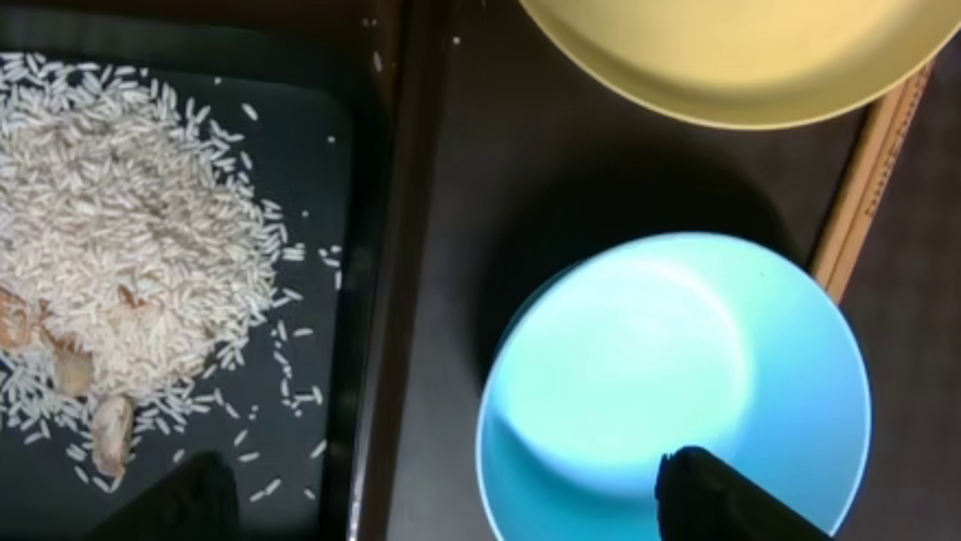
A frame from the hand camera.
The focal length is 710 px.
How much more must the gripper move forward for its fingers to be level with the light blue bowl seen at column 679, row 347?
Approximately 13.6 centimetres
how much do we shift the wrist sideways to center the fingers on the light blue bowl seen at column 679, row 347
8.3 centimetres to the right
